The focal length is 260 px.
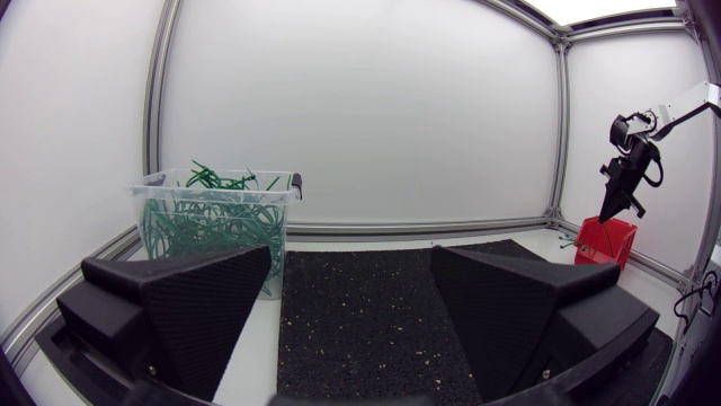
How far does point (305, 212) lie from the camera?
2.074 ft

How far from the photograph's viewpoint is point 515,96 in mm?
682

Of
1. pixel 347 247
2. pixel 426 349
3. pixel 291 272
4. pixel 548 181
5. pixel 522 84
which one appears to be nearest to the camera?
pixel 426 349

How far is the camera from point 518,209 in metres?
0.770

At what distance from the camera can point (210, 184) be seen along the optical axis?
1.388ft

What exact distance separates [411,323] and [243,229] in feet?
0.856

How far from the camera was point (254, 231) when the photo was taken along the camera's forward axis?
1.059ft

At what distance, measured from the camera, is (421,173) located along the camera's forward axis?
2.196 feet

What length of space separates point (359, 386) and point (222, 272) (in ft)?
0.722

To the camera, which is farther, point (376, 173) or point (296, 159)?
point (376, 173)

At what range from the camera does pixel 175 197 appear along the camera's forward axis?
0.932ft

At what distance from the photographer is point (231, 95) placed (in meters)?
0.541

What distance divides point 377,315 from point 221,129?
52.4 centimetres

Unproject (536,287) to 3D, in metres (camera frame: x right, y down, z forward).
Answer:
(0.048, 0.026, 0.048)

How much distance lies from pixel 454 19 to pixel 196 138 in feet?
2.569

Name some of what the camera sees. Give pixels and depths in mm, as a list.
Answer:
- bin (214,226): 310 mm

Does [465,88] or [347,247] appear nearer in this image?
[347,247]

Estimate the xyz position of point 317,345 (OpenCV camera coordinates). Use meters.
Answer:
(-0.038, 0.190, 0.255)
